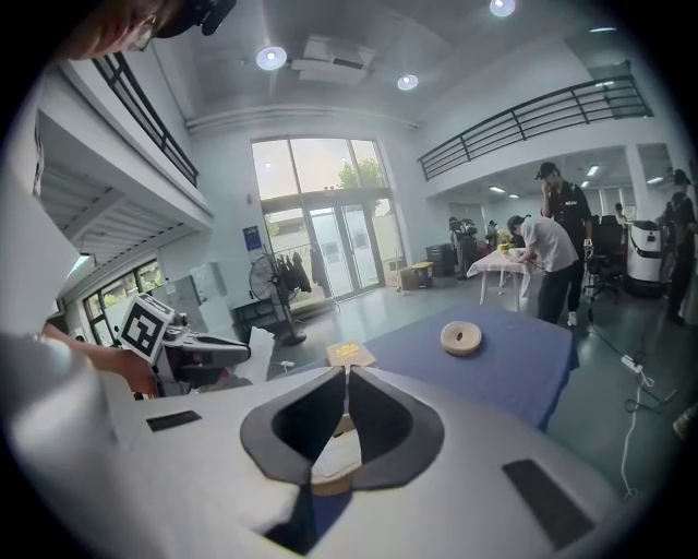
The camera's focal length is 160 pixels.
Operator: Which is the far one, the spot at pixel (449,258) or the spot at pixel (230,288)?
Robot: the spot at pixel (449,258)
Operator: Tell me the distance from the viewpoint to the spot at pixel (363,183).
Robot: 4.19 m
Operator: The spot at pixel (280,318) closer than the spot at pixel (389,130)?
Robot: yes
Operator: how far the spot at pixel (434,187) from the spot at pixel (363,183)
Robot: 2.27 m
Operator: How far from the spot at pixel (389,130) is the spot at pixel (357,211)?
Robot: 3.20 m
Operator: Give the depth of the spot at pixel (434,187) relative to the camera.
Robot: 4.41 m
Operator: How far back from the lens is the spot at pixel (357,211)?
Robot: 4.17 m
